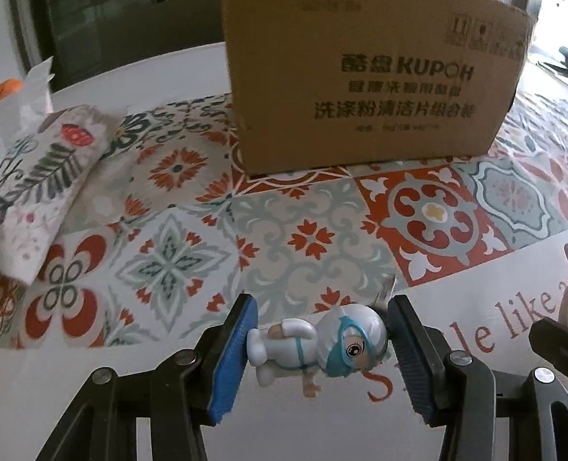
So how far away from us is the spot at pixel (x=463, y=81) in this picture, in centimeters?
17.1 cm
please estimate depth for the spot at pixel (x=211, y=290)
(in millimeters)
168 mm
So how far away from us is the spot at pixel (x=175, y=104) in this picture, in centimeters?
32.9 cm
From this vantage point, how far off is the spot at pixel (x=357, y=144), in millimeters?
212 mm
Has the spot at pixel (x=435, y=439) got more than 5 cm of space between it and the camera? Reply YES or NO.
YES
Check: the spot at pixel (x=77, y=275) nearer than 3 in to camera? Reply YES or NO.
NO
